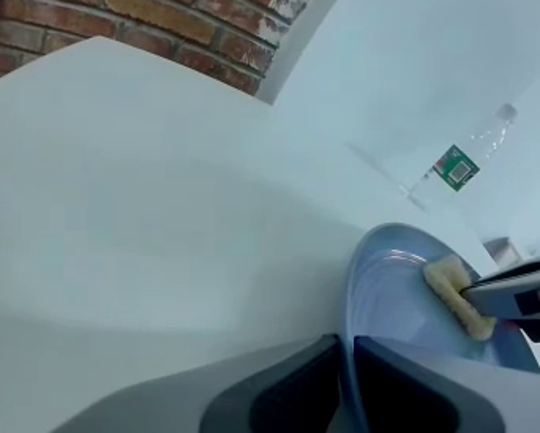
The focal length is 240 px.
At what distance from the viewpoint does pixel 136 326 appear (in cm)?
9.5

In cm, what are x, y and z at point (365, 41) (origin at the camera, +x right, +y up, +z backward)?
(11.7, 24.9, -27.3)

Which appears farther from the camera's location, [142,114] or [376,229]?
[142,114]

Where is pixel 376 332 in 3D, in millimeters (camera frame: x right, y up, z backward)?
(62, -73, -127)

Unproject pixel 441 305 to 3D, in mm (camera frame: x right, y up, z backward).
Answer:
(142, -78, -159)

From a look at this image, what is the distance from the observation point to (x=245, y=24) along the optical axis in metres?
0.409

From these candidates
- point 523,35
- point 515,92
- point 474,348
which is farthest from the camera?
point 515,92

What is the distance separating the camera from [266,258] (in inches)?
5.94

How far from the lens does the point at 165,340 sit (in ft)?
0.313

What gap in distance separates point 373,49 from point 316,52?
0.274ft

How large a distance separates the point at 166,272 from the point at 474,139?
0.426 meters

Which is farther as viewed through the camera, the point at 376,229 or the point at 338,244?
the point at 338,244

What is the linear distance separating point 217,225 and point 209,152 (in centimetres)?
7.6

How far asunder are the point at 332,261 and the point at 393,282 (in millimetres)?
50

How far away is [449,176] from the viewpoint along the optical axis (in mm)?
301

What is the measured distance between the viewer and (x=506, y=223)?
932mm

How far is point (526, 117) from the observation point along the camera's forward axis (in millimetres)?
497

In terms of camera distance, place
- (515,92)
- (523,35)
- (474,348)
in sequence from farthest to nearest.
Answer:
1. (515,92)
2. (523,35)
3. (474,348)

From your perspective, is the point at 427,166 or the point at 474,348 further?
the point at 427,166

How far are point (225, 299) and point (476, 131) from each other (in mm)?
417

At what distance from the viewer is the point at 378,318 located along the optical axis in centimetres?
13.3

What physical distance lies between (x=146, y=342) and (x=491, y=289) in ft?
0.766

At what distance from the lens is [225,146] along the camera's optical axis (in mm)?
216
